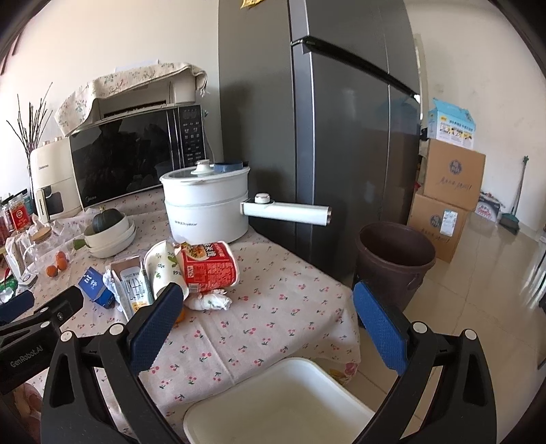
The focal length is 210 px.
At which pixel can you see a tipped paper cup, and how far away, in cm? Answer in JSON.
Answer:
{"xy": [164, 268], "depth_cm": 26.7}

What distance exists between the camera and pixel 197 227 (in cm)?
46.3

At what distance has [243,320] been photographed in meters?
0.298

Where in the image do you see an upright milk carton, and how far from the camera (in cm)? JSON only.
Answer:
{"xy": [135, 289], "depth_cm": 24.7}

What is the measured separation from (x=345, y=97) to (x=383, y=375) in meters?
0.785

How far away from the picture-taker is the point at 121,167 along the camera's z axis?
511mm

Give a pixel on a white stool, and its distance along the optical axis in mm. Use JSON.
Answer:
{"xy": [280, 403], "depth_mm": 341}

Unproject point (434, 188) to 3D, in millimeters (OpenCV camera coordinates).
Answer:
(831, -187, 802)

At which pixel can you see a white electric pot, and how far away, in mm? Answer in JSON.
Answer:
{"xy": [208, 205], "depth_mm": 447}

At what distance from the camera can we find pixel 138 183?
56.3 cm

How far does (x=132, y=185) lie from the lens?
553 mm

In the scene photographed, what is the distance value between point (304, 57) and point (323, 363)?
700 mm

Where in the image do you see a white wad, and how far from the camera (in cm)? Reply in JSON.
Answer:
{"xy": [210, 302], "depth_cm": 30.3}

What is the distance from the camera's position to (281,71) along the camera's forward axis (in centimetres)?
46.4

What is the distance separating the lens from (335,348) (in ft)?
1.113

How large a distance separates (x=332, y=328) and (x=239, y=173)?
0.374 metres

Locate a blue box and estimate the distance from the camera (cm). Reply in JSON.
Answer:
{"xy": [94, 283], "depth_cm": 30.0}

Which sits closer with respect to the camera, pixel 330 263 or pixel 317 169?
pixel 317 169

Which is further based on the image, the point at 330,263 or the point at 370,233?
the point at 330,263

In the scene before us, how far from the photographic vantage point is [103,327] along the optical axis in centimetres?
25.9

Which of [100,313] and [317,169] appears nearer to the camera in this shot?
[100,313]

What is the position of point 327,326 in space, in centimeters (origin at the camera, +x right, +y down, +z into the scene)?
(9.3, 16.0, 29.8)

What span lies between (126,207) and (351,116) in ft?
2.474
